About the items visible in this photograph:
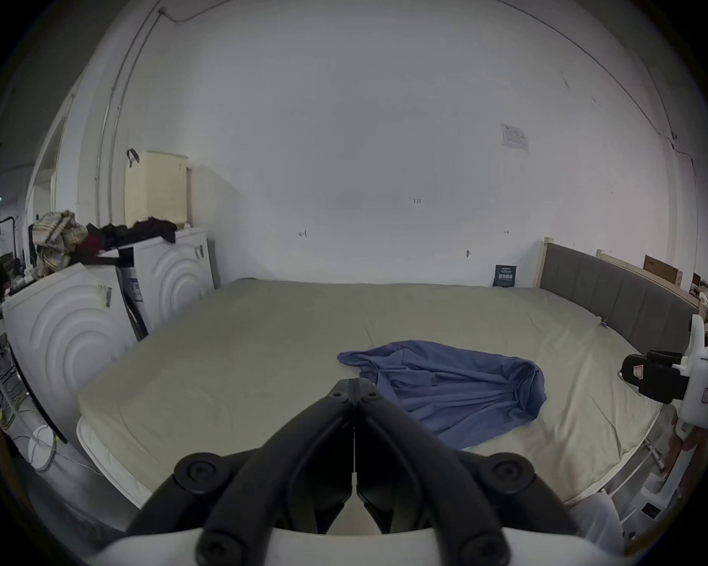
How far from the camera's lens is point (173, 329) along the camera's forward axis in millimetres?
644

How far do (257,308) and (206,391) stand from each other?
0.475 meters

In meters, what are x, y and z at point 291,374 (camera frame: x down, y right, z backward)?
(0.229, -0.158, -0.508)

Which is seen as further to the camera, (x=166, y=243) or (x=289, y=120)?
(x=289, y=120)

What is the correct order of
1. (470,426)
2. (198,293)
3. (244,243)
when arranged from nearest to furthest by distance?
1. (470,426)
2. (198,293)
3. (244,243)

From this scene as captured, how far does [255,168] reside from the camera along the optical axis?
111.6 cm

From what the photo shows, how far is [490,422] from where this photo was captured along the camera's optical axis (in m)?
0.337

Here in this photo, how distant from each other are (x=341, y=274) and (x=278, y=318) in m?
0.567

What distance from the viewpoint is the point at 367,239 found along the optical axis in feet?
3.994

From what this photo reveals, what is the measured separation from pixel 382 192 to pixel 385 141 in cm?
29.9

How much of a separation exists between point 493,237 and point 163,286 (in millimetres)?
1819

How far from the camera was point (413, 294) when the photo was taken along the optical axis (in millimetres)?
1052

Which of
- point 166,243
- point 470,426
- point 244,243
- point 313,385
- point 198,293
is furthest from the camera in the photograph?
point 244,243

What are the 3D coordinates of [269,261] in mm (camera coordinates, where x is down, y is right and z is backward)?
(-135, -520, -1287)

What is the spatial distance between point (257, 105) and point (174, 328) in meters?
1.322

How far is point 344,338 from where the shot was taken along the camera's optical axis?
0.676 m

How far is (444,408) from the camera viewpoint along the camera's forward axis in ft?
1.288

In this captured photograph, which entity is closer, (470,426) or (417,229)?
(470,426)

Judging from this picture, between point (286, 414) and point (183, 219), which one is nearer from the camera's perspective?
point (286, 414)

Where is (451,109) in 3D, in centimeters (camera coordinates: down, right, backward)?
(-102.2, 57.2, -94.6)

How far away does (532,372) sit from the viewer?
374 millimetres

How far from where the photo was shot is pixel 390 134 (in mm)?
1029

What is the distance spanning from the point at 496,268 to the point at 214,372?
152.2 cm
